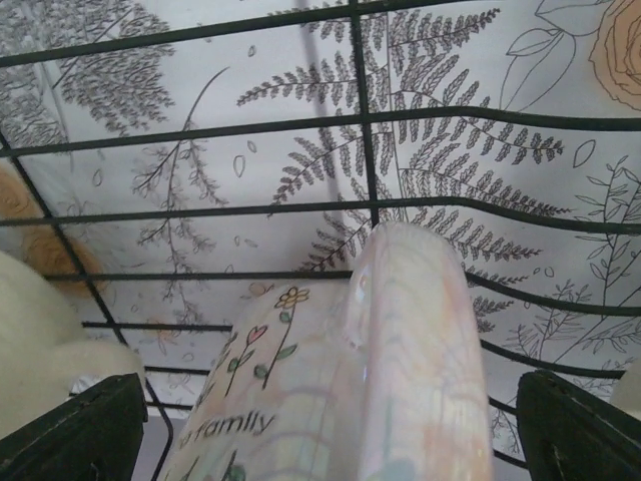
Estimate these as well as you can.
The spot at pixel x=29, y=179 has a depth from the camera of 17.3cm.
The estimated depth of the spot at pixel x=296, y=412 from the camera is 10.1cm.
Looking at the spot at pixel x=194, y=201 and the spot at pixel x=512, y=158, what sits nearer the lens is the spot at pixel x=512, y=158.
